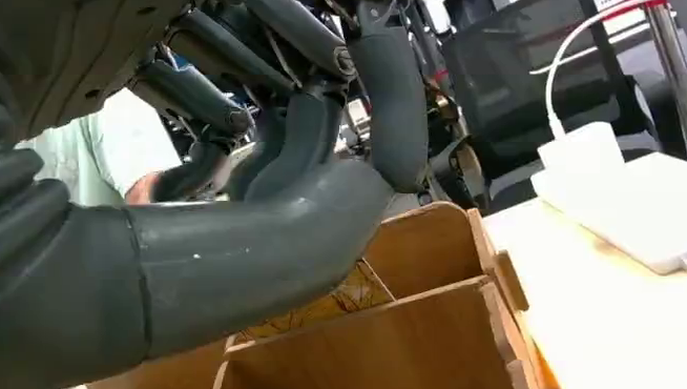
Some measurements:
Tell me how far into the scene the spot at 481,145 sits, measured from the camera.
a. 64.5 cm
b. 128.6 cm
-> b.
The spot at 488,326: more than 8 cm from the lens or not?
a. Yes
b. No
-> a.
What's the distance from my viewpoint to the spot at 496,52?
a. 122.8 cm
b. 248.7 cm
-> a.
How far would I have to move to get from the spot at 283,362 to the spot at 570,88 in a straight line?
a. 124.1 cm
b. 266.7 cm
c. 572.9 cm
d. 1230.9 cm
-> a.
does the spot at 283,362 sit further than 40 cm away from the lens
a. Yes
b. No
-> b.
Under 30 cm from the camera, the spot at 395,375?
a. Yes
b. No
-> a.
